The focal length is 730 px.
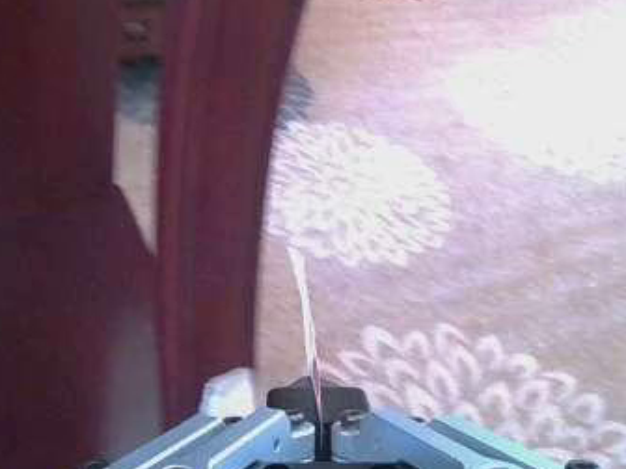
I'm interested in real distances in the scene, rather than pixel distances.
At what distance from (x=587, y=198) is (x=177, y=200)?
3.003 ft

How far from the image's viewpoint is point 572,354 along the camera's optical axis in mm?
922

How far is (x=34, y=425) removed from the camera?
62.4 centimetres

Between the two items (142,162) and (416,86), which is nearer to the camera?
(142,162)

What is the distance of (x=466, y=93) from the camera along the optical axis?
1366mm

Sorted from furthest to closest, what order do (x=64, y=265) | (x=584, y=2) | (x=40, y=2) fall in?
(x=584, y=2) > (x=64, y=265) > (x=40, y=2)

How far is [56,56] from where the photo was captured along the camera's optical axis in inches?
27.87

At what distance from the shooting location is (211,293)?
18.84 inches

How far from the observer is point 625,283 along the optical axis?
1.043 meters

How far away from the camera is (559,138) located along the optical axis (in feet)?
4.284

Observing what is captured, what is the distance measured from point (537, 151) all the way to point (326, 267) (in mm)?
513

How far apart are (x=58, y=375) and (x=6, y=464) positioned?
0.316ft

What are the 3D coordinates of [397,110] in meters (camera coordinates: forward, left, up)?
(1.274, -0.146, 0.215)

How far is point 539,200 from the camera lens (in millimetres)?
1156

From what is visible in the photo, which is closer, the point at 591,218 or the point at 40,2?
the point at 40,2

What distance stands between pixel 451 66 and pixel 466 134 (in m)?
0.243

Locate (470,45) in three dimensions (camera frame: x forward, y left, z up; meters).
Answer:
(1.521, -0.325, 0.392)

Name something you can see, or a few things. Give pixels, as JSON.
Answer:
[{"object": "thin whitish wrapper", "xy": [306, 324]}]
